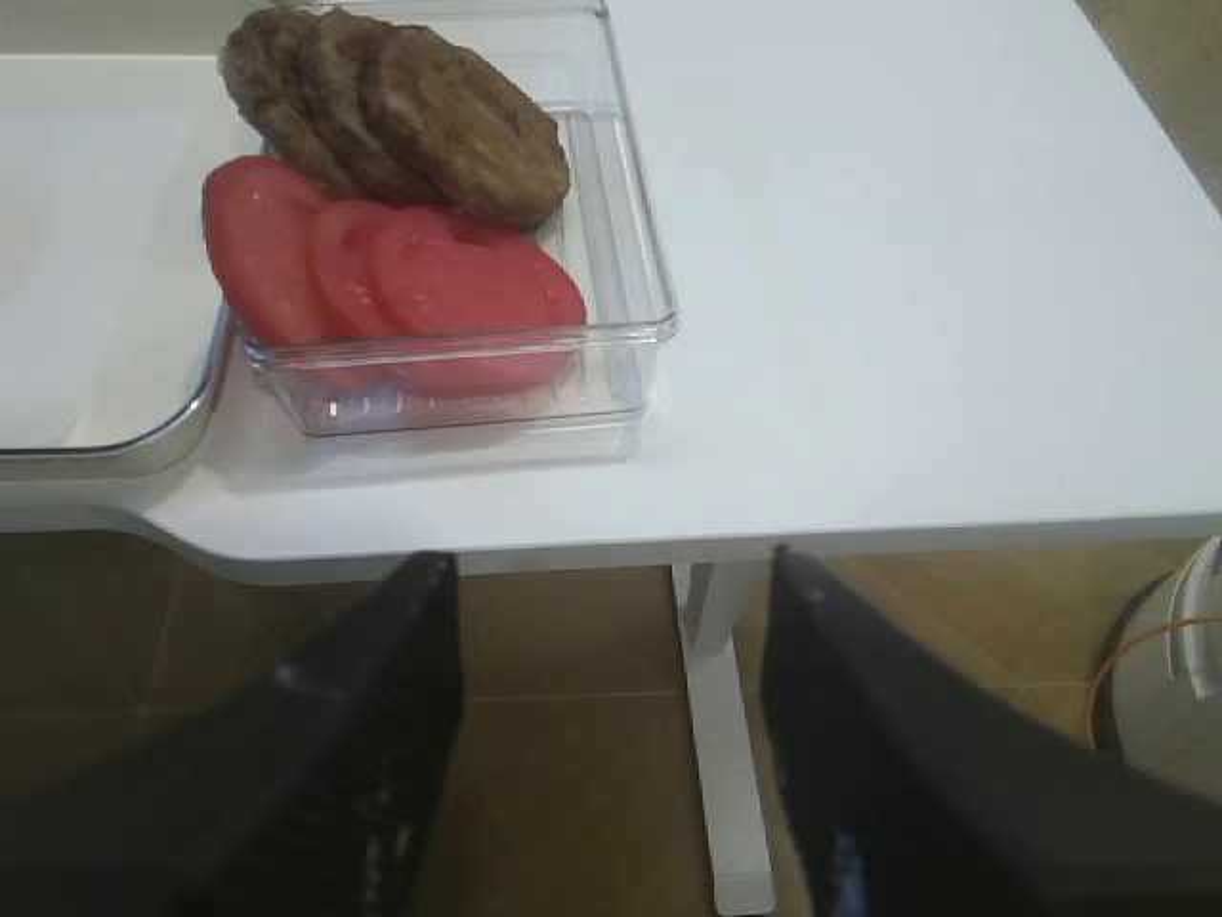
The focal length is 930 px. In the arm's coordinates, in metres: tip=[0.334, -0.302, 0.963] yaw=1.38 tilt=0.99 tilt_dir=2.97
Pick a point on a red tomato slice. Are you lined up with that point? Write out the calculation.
Red tomato slice: at (260, 205)
Going straight down, the gripper lands at: (621, 892)
Gap right in the picture ≈ -0.112 m
Gap up in the picture ≈ 0.186 m
Picture right, in the arm's axes = (cos(yaw), sin(yaw)) = (cos(1.38), sin(1.38)) = (0.190, 0.982)
Picture up, in the arm's axes = (-sin(yaw), cos(yaw)) = (-0.982, 0.190)
Move = gap right × picture right + gap up × picture up = -0.112 × (0.190, 0.982) + 0.186 × (-0.982, 0.190) = (-0.204, -0.075) m
Target = tip + move = (0.334, -0.302) + (-0.204, -0.075) = (0.130, -0.377) m
Length of the move = √((-0.204)² + (-0.075)²) = 0.217 m
Lined up (within 0.02 m)? 0.217 ≥ 0.02, so no
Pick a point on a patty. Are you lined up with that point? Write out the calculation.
Patty: at (440, 106)
Going straight down, the gripper lands at: (621, 892)
Gap right in the picture ≈ -0.066 m
Gap up in the picture ≈ 0.257 m
Picture right, in the arm's axes = (cos(yaw), sin(yaw)) = (cos(1.38), sin(1.38)) = (0.190, 0.982)
Picture up, in the arm's axes = (-sin(yaw), cos(yaw)) = (-0.982, 0.190)
Move = gap right × picture right + gap up × picture up = -0.066 × (0.190, 0.982) + 0.257 × (-0.982, 0.190) = (-0.265, -0.016) m
Target = tip + move = (0.334, -0.302) + (-0.265, -0.016) = (0.069, -0.318) m
Length of the move = √((-0.265)² + (-0.016)²) = 0.265 m
Lined up (within 0.02 m)? 0.265 ≥ 0.02, so no
